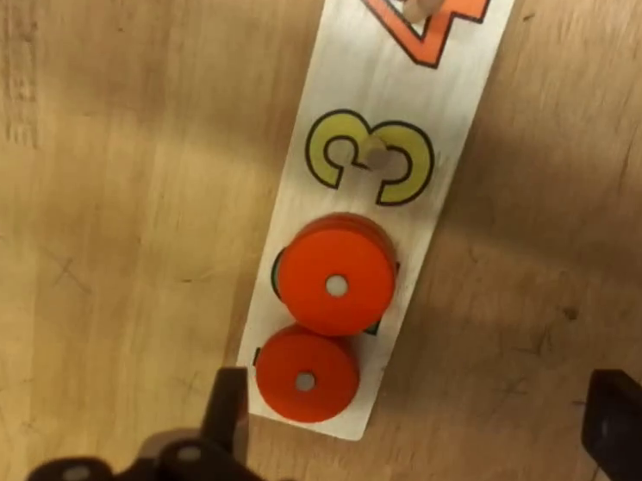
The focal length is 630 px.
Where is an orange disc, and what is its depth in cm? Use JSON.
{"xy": [307, 365], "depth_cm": 21.9}
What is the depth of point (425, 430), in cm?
24.9
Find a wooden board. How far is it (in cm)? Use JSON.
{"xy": [395, 78], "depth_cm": 19.3}
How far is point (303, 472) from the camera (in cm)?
26.2
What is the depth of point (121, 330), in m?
0.247
